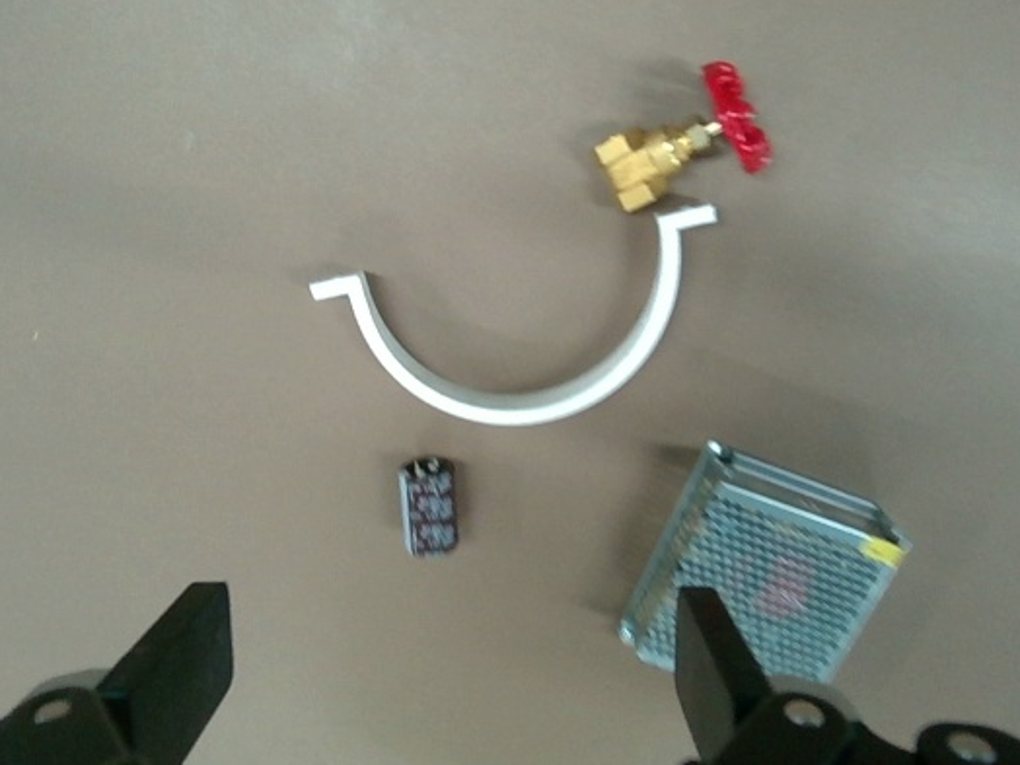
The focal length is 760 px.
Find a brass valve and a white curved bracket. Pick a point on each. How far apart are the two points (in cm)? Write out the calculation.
Brass valve: at (639, 158), depth ~ 34.4 cm
White curved bracket: at (557, 401), depth ~ 38.4 cm
Gap across the image ~ 11.9 cm
Depth gap = 38.4 - 34.4 = 4.0 cm
Distance = sqrt(gap across the image**2 + depth gap**2) = sqrt(11.9**2 + 4.0**2) = 12.6 cm
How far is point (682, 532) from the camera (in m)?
0.397
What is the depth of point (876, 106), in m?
0.353
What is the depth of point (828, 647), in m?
0.390
